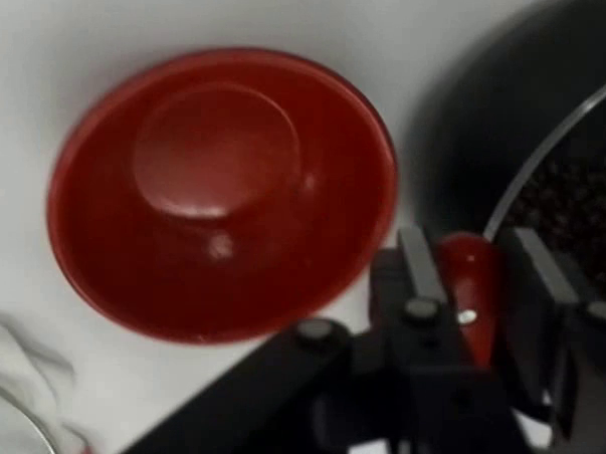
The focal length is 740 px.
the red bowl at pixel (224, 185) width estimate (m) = 0.16
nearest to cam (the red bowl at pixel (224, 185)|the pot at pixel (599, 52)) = pot
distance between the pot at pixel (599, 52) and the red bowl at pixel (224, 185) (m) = 0.20
